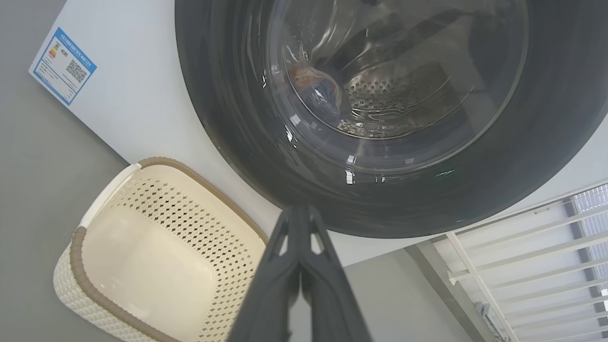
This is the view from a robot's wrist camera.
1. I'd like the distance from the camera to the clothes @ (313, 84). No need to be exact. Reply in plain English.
The picture puts the clothes @ (313, 84) at a depth of 0.39 m.
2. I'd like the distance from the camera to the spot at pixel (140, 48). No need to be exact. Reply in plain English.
The picture puts the spot at pixel (140, 48) at a depth of 0.38 m.
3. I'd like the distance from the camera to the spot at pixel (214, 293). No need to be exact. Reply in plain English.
The picture puts the spot at pixel (214, 293) at a depth of 0.55 m.
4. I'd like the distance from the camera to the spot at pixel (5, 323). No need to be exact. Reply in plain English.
The picture puts the spot at pixel (5, 323) at a depth of 0.33 m.
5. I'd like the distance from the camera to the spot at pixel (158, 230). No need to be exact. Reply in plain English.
The picture puts the spot at pixel (158, 230) at a depth of 0.52 m.
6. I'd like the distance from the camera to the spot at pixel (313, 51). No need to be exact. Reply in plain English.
The picture puts the spot at pixel (313, 51) at a depth of 0.37 m.
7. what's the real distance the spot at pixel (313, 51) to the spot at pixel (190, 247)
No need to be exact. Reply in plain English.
Between the spot at pixel (313, 51) and the spot at pixel (190, 247), the distance is 0.40 m.
